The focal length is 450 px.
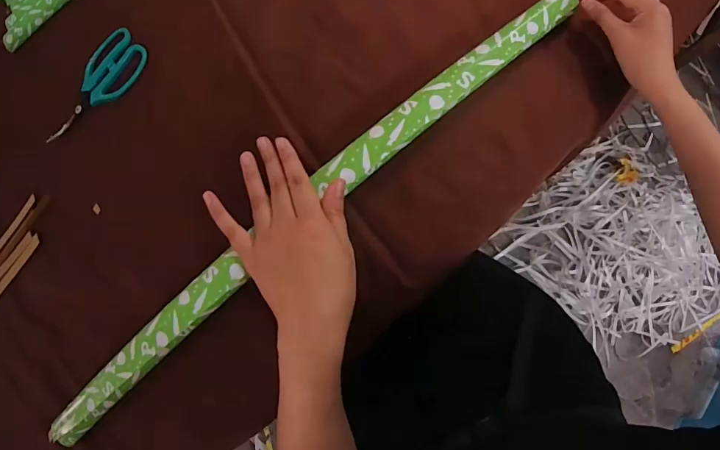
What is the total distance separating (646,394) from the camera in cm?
100.3

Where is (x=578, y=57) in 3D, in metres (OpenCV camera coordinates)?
(0.210, -0.162, 0.381)

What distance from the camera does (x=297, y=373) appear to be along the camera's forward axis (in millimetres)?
335

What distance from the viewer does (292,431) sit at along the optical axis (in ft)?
1.115

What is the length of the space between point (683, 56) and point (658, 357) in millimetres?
963

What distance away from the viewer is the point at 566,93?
375mm

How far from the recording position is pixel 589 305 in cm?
103.8

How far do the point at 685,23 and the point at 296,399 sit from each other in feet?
1.878

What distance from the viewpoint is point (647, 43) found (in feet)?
1.032

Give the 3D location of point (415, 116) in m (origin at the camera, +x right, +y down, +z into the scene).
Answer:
(0.044, -0.087, 0.357)

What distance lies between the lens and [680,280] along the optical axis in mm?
976

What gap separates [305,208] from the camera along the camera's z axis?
341 mm

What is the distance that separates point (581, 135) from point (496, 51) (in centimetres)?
11.4

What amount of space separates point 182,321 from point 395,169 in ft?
0.732

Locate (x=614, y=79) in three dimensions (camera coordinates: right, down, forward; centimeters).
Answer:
(24.9, -14.1, 37.8)

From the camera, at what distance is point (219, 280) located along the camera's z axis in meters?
0.358
